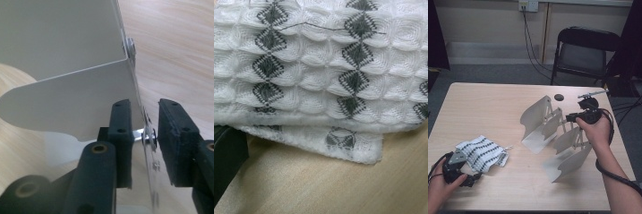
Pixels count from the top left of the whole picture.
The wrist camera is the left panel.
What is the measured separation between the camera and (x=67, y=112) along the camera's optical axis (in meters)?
0.149

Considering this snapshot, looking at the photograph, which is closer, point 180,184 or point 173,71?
point 180,184

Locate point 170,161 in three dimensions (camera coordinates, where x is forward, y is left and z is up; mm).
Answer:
(84, -27, -23)

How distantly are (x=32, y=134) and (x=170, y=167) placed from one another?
0.242 metres

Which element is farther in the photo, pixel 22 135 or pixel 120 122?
pixel 22 135

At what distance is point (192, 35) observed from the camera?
0.284m

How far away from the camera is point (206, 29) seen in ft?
0.927

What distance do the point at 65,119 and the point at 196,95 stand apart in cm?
17.2

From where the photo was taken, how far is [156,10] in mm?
320

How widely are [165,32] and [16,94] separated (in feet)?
0.826

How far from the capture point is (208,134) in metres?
0.227

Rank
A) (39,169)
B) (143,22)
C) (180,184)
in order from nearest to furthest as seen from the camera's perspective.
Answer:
(180,184), (39,169), (143,22)

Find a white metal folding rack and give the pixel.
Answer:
(45,48)

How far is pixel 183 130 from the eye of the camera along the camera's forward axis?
0.074 m

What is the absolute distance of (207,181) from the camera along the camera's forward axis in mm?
62

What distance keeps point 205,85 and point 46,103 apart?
0.204 meters

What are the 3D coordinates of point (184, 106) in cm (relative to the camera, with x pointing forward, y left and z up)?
(24.7, -9.8, 0.1)

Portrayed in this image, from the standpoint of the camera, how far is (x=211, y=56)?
0.264 meters
